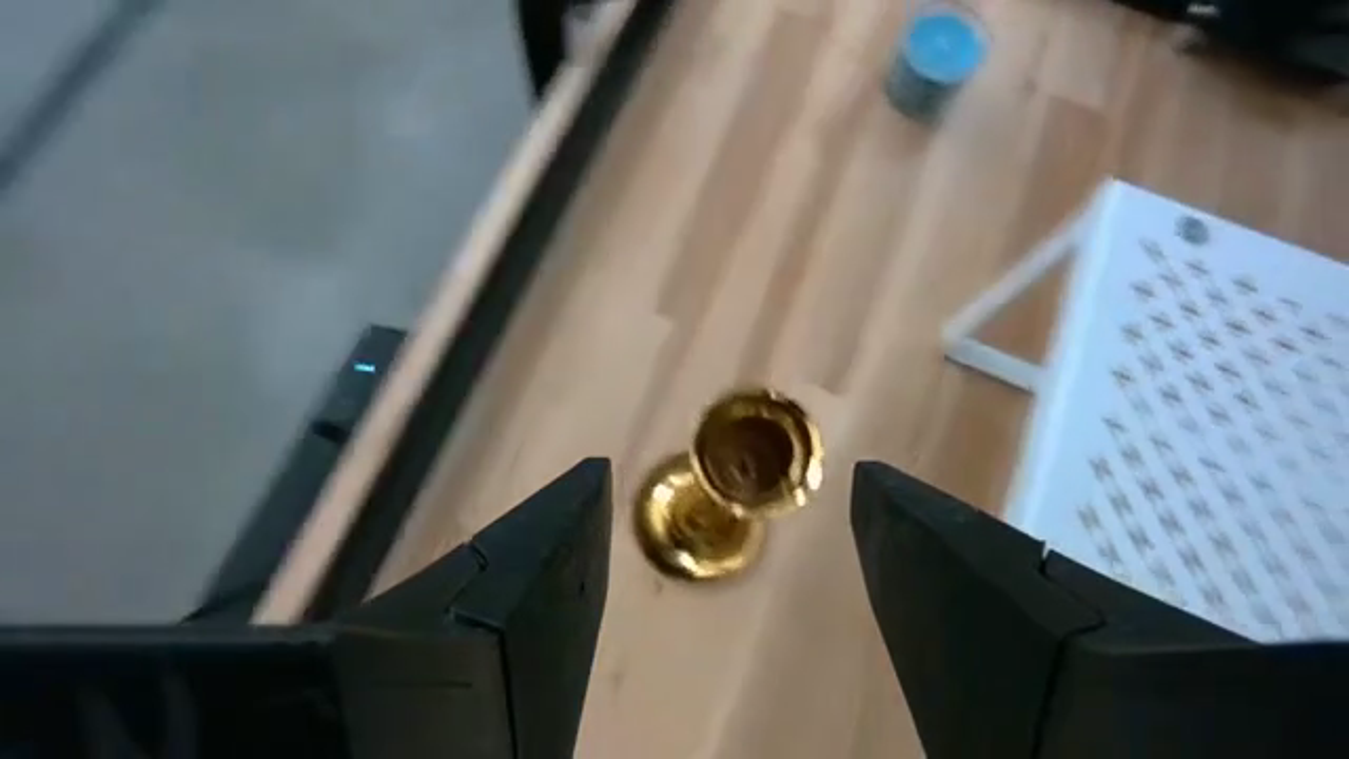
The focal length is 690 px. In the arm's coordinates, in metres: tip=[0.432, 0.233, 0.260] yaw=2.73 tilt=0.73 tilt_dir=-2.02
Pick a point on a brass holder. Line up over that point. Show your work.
Brass holder: pixel (747, 475)
Where the gripper would land: (687, 607)
Gap right in the picture ≈ 0.009 m
Gap up in the picture ≈ 0.020 m
Picture right, in the arm's axes = (cos(yaw), sin(yaw)) = (cos(2.73), sin(2.73)) = (-0.916, 0.400)
Picture up, in the arm's axes = (-sin(yaw), cos(yaw)) = (-0.400, -0.916)
Move = gap right · picture right + gap up · picture up = 0.009 · (-0.916, 0.400) + 0.020 · (-0.400, -0.916) = (-0.016, -0.015) m
Goal = tip + move = (0.432, 0.233) + (-0.016, -0.015) = (0.416, 0.218) m
Distance to move = √((-0.016)² + (-0.015)²) = 0.022 m
Lined up already (within 0.02 m)? 0.022 ≥ 0.02, so no
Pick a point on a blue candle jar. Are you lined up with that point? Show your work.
Blue candle jar: pixel (943, 43)
Where the gripper would land: (687, 607)
Gap right in the picture ≈ 0.148 m
Gap up in the picture ≈ 0.306 m
Picture right, in the arm's axes = (cos(yaw), sin(yaw)) = (cos(2.73), sin(2.73)) = (-0.916, 0.400)
Picture up, in the arm's axes = (-sin(yaw), cos(yaw)) = (-0.400, -0.916)
Move = gap right · picture right + gap up · picture up = 0.148 · (-0.916, 0.400) + 0.306 · (-0.400, -0.916) = (-0.258, -0.221) m
Goal = tip + move = (0.432, 0.233) + (-0.258, -0.221) = (0.174, 0.012) m
Distance to move = √((-0.258)² + (-0.221)²) = 0.340 m
Lined up (within 0.02 m)? 0.340 ≥ 0.02, so no
